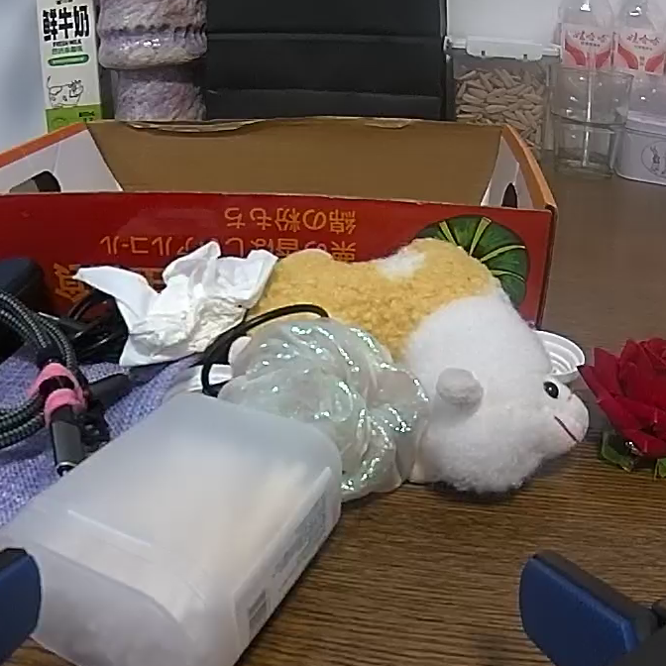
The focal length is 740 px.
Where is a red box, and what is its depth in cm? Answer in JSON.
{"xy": [135, 195], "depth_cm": 33.2}
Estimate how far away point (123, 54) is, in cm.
76.6
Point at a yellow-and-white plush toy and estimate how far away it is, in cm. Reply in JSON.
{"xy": [443, 316], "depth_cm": 26.0}
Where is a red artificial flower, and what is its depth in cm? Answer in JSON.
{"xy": [653, 388], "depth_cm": 25.2}
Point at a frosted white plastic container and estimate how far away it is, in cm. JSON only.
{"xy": [168, 549], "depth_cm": 16.3}
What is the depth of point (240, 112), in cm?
77.0
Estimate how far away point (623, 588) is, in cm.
20.3
